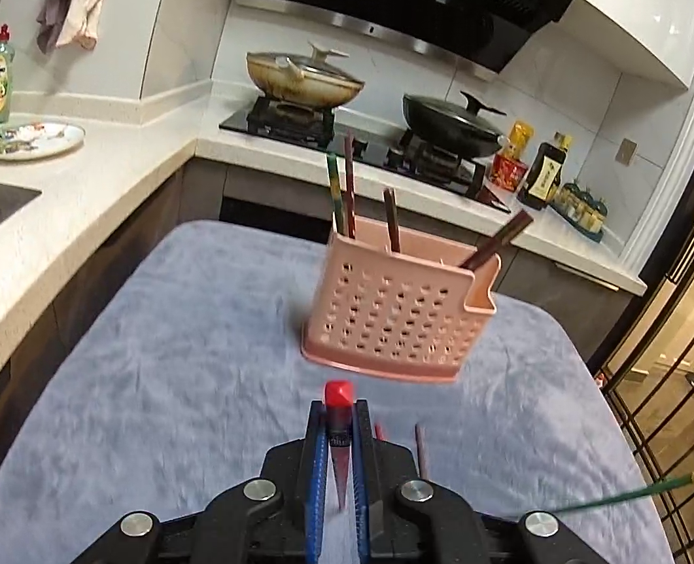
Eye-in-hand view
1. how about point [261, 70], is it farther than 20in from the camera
yes
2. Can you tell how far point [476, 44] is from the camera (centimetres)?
Looks like 106.5cm.
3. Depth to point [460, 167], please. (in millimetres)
Roughly 1102mm from the viewpoint.
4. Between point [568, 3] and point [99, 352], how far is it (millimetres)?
Best guess: 1246mm.
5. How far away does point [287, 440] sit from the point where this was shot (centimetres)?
The camera is 31.9cm from point [287, 440].
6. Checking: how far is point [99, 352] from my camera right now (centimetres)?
The depth is 32.7cm.
